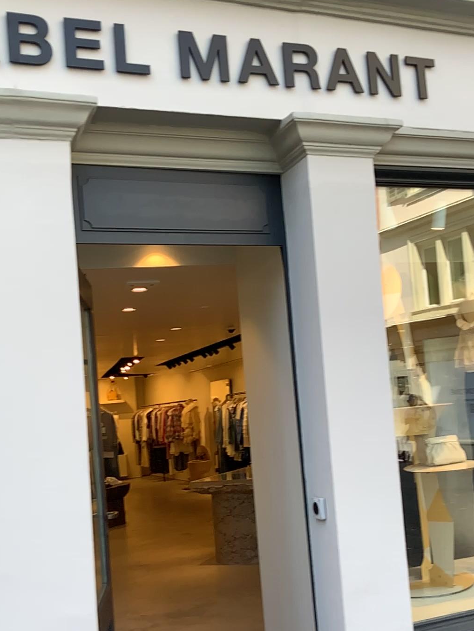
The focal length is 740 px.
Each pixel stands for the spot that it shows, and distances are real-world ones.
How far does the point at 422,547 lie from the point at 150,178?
2.26 metres

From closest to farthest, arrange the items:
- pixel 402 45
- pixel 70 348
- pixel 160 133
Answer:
pixel 70 348
pixel 160 133
pixel 402 45

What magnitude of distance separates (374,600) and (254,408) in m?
1.08

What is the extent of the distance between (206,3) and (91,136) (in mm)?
685

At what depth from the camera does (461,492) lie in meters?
3.90

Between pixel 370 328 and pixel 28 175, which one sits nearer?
pixel 28 175

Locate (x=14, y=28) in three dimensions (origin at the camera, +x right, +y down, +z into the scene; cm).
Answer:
(-78, -101, 271)

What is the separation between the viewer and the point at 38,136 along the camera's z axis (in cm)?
266

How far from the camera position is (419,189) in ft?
11.3

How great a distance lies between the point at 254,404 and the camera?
359 centimetres

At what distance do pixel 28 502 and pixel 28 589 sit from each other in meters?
0.29

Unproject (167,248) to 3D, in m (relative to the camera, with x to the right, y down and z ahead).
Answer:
(-0.29, -0.29, 3.21)

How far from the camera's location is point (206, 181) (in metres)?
3.14

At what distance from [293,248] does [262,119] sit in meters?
0.55

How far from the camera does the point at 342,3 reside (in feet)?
10.3

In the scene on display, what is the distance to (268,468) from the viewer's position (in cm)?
352

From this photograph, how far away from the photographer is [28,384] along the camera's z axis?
2542 millimetres

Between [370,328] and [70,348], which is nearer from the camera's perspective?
[70,348]

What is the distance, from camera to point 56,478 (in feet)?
8.29

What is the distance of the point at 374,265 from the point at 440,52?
1.03m

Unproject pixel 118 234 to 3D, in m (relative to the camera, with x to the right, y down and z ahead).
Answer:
(-0.47, -0.32, 3.01)

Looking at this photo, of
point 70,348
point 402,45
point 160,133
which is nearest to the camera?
point 70,348
